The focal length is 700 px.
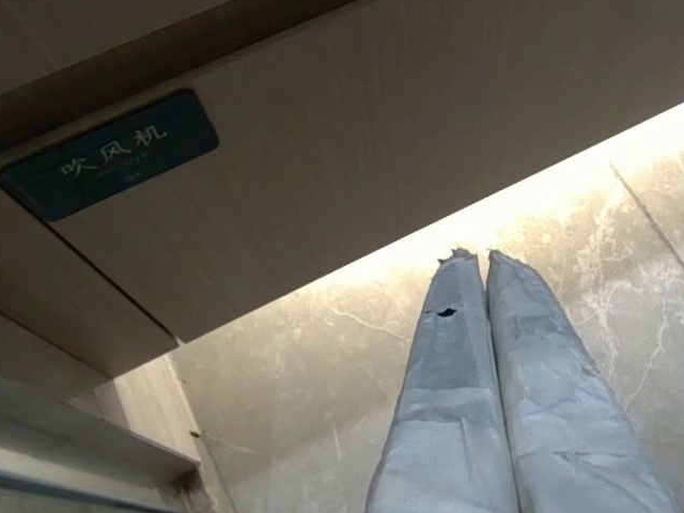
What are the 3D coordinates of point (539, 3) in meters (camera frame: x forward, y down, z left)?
(0.419, -0.152, -0.119)

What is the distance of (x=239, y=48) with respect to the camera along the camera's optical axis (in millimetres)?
358

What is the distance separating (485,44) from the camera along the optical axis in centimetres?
42.8

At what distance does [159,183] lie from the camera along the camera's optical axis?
1.323ft

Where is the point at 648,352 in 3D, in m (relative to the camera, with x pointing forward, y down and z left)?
(0.747, 0.108, -0.347)

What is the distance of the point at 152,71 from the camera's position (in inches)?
13.64

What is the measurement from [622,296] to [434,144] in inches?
15.91

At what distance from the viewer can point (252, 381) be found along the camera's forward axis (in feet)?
2.559

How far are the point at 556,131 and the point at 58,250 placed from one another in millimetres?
380

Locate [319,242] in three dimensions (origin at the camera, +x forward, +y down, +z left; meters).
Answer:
(0.540, -0.010, 0.016)

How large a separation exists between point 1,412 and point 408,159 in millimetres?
305

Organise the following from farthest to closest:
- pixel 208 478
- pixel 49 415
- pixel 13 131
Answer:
pixel 208 478, pixel 49 415, pixel 13 131

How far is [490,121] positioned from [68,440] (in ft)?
1.231

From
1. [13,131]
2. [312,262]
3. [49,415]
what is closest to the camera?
[13,131]

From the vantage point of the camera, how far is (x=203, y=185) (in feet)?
1.384

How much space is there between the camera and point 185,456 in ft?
2.131

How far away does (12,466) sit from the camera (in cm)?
43.4

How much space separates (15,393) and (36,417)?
41 millimetres

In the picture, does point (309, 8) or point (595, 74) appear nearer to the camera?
point (309, 8)

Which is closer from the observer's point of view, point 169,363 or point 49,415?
point 49,415

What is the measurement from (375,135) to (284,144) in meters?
0.065

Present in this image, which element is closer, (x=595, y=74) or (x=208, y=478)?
(x=595, y=74)

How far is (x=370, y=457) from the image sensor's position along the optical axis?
73.1 cm
